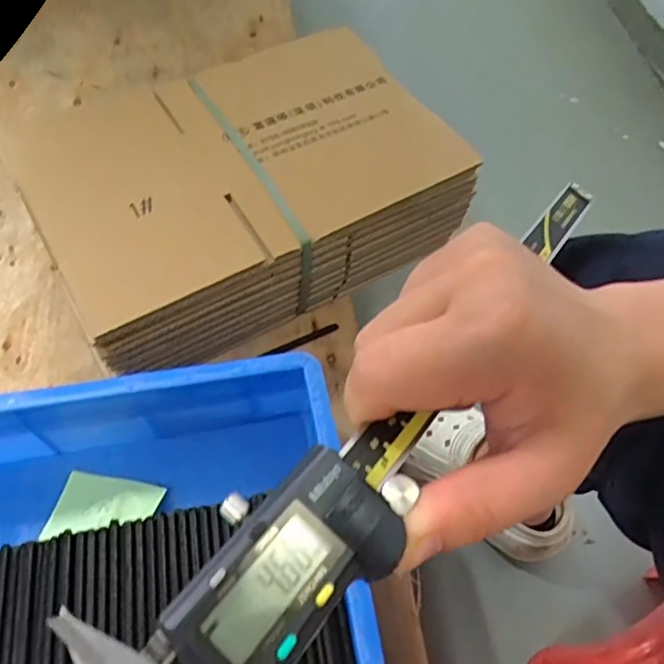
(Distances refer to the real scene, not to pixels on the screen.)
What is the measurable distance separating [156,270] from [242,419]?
0.160 m

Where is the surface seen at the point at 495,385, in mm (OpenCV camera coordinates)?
(44, 14, 155)

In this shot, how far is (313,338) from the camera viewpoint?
641 millimetres

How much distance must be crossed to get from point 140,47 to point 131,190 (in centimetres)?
48.9

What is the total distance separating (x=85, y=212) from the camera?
0.548 meters

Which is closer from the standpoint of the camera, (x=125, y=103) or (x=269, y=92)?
(x=125, y=103)

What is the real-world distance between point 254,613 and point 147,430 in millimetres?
430

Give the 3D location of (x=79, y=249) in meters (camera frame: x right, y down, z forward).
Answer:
(-0.229, -0.075, 0.525)

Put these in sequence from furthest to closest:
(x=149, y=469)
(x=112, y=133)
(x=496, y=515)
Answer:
(x=112, y=133)
(x=149, y=469)
(x=496, y=515)

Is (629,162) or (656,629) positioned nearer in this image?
(656,629)

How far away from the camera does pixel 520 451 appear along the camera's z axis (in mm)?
161

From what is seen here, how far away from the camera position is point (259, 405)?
0.540m

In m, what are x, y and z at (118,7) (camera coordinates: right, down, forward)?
(-0.358, -0.544, 0.968)

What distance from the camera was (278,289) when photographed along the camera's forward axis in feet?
1.897

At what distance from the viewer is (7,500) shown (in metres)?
0.543

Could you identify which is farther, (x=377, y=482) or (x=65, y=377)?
(x=65, y=377)

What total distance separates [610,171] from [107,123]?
1.010 m

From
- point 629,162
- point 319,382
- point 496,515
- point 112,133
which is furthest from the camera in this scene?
point 629,162

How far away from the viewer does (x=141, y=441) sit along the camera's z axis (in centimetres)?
53.7

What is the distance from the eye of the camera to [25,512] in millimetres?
536

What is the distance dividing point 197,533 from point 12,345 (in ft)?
1.107

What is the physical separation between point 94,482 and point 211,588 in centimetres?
46.9

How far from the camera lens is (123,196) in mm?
560
